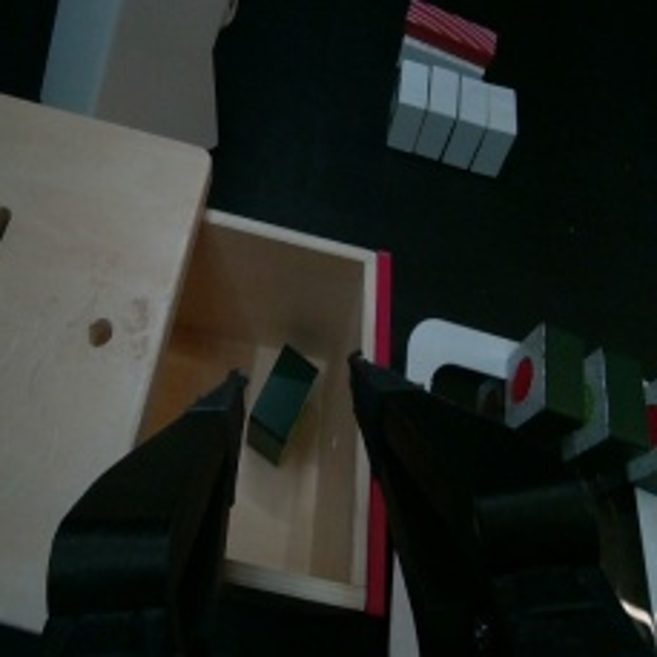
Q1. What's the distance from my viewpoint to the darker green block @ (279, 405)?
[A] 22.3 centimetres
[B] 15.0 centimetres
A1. [A]

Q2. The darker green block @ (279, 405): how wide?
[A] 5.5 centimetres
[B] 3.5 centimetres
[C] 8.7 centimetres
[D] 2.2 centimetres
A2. [D]

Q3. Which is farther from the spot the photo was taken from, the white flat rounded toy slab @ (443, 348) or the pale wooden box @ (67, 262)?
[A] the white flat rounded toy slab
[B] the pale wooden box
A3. [A]

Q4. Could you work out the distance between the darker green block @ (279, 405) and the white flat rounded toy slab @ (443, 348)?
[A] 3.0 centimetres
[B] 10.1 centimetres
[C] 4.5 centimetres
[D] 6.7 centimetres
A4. [B]

